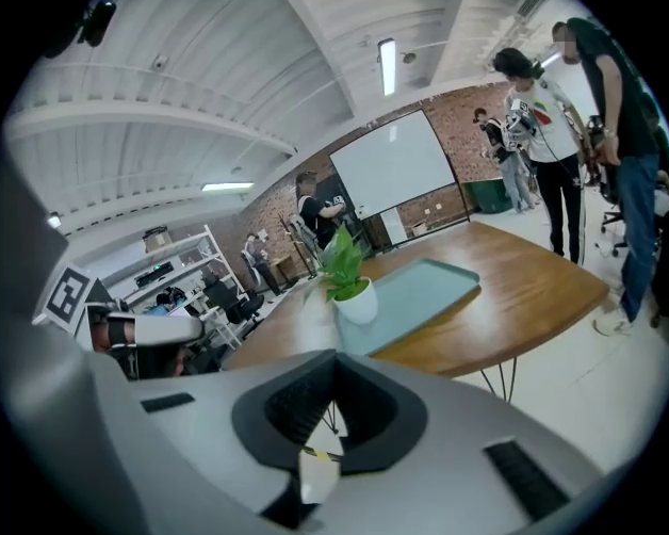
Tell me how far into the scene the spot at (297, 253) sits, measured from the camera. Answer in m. about 4.00 m
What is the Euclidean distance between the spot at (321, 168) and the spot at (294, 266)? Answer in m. about 2.46 m
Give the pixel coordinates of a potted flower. (348, 274)
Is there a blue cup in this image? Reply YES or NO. NO
